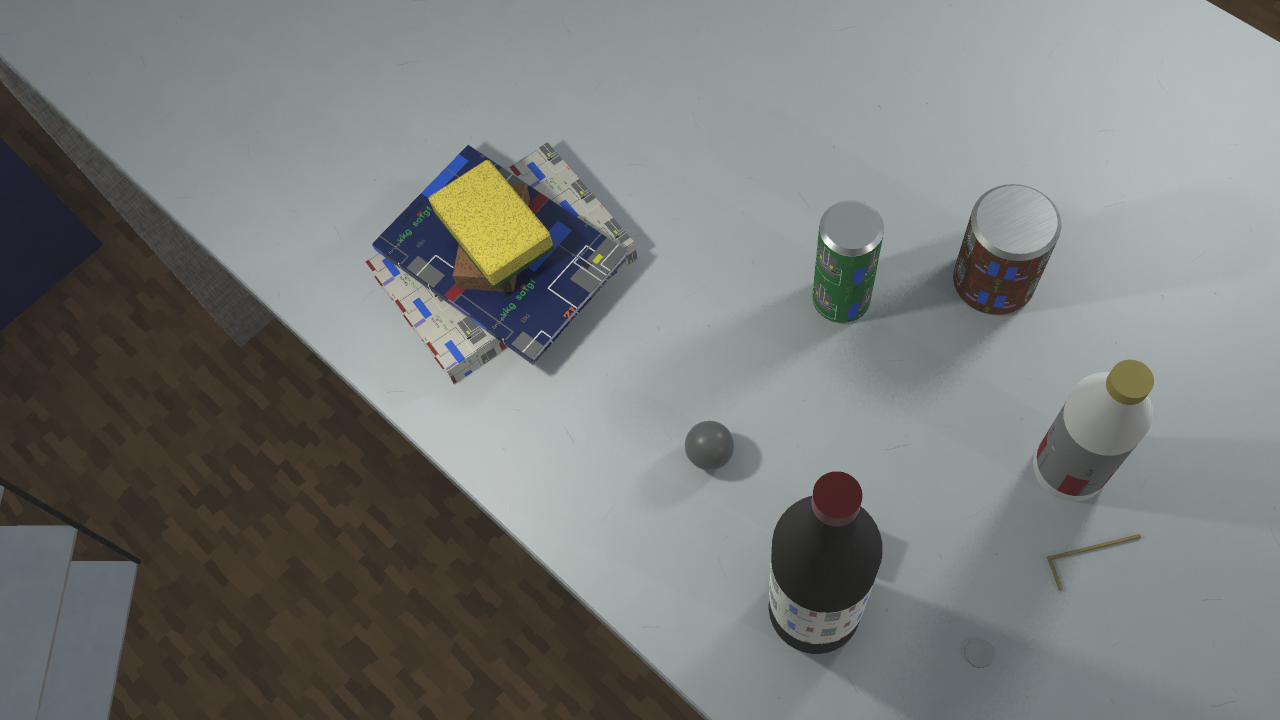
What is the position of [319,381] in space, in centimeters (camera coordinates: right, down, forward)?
(-55.2, 3.7, 212.8)

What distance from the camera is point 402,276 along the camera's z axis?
3.777 feet

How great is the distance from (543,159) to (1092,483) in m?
0.58

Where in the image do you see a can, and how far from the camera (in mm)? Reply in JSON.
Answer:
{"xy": [846, 260], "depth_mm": 1018}

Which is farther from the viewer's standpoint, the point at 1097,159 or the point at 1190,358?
the point at 1097,159

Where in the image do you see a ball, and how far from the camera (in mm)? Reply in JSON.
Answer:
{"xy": [709, 445], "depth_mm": 1047}

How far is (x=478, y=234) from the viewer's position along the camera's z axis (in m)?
1.08

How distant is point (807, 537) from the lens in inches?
31.91

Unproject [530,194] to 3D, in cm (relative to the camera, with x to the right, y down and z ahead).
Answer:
(-10.3, -15.6, 116.3)

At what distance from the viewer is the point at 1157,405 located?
107.2 cm

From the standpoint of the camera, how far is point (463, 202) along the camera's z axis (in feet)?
3.61

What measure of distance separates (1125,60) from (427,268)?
712 mm

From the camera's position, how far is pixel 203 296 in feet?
6.58

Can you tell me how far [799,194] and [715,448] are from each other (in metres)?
0.29

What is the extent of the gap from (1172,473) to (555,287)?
21.90 inches

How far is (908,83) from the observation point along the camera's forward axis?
48.45 inches

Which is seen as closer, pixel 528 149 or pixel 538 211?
pixel 538 211

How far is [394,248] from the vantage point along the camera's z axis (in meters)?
1.15

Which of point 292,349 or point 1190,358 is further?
point 292,349
